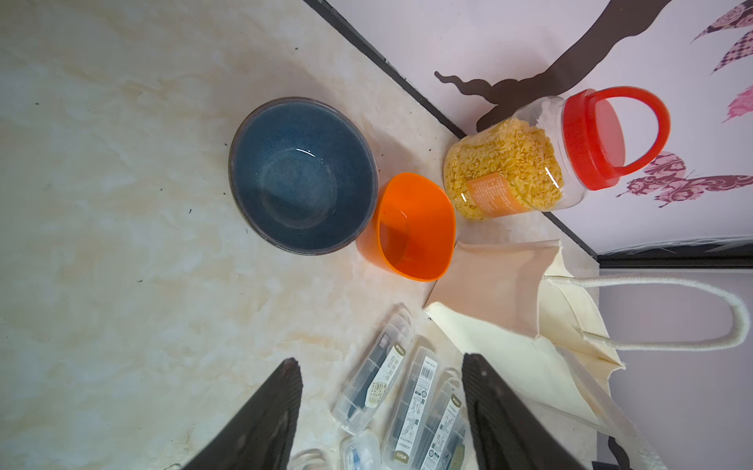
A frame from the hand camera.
Query: Sideways, where's the blue bowl at column 260, row 162 compared to the fingertips?
Result: 4.7 inches to the left.
Query: Sideways, where's the orange cup at column 407, row 196 compared to the fingertips?
Result: 1.4 inches to the right.
Query: From the tips of the fingers, how far forward along the approach axis is the orange cup at column 407, row 196?
Result: 10.0 inches.
Query: how far in front of the tool tip is the blue bowl at column 260, row 162, along the approach
Result: 7.9 inches.
